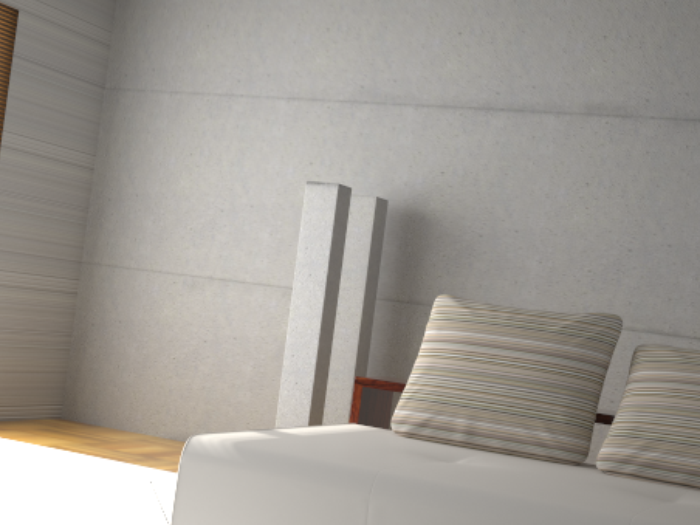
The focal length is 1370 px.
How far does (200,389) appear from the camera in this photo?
8947mm

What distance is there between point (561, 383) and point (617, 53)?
10.7 ft

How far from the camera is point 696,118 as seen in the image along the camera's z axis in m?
7.91

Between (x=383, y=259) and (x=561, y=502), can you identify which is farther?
(x=383, y=259)

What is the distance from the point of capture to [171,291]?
29.8ft

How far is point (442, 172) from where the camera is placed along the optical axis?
8448 mm

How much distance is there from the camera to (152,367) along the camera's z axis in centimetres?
909

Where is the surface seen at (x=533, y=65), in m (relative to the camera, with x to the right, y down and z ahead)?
(1.09, -1.18, 8.28)

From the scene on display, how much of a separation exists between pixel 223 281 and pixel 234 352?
47 cm

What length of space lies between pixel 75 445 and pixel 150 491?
60.2 inches

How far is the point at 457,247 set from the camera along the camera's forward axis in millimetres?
8373

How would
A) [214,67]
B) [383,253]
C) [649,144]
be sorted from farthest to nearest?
[214,67]
[383,253]
[649,144]

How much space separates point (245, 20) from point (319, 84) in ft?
2.35

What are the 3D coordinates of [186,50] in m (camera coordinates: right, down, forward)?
(-1.11, -1.44, 9.19)

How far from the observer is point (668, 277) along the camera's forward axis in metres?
7.90

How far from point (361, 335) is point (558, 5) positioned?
2285 mm

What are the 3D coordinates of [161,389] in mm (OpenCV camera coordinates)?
(-1254, 846, 9054)

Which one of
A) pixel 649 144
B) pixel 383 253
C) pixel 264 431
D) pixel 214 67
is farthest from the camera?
pixel 214 67

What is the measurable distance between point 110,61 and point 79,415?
2.46 m

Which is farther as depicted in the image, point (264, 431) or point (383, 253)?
point (383, 253)

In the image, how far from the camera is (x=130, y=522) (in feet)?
18.6

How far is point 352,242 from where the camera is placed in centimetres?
824

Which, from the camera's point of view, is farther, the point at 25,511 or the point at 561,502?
the point at 25,511
